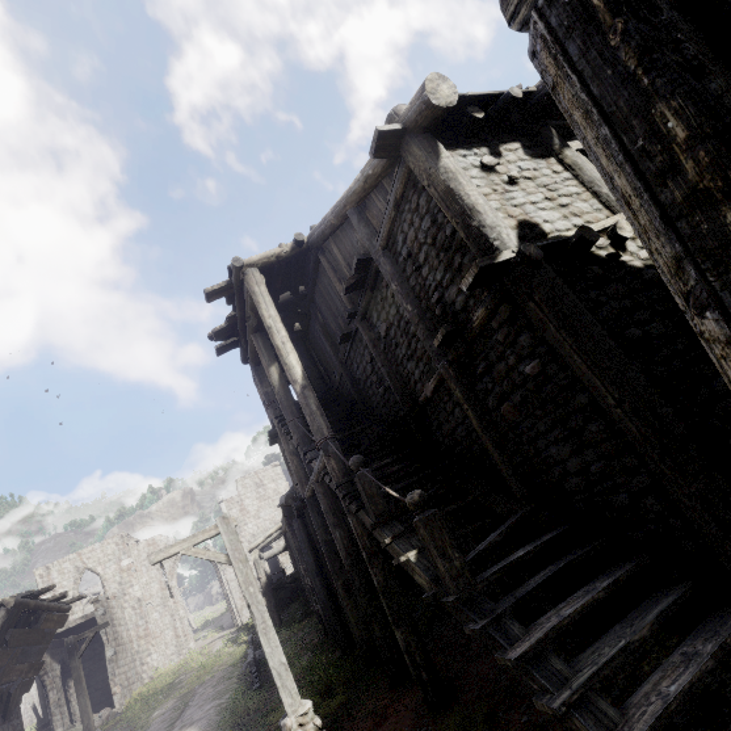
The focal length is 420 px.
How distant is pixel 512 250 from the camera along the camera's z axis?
17.6ft

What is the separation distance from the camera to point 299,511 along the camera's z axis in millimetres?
14145

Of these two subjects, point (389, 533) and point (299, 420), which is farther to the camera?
point (299, 420)

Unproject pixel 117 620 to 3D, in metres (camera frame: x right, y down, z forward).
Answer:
(-17.12, 17.62, 29.41)

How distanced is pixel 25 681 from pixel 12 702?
809mm

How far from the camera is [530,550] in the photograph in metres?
5.34

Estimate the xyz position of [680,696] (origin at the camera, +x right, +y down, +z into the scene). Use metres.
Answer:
(2.65, 2.77, 3.33)

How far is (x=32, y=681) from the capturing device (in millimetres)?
15219

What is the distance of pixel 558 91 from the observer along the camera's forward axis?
1.90 metres

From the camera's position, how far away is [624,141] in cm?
159

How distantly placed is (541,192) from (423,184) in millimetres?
1877

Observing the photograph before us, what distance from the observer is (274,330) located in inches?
405

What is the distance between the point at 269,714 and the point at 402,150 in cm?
1427

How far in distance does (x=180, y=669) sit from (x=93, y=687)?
23.8 ft

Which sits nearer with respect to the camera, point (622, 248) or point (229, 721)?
point (622, 248)

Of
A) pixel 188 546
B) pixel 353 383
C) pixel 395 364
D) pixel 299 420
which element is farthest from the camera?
pixel 353 383

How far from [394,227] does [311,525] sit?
1088cm

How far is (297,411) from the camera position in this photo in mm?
11788

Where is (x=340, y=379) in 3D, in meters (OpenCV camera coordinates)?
(-0.79, 0.47, 13.80)

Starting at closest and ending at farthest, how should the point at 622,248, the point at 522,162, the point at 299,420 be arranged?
the point at 622,248
the point at 522,162
the point at 299,420

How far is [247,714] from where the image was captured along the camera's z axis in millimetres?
13053

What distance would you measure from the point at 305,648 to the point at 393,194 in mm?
17929

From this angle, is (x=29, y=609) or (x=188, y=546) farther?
(x=29, y=609)
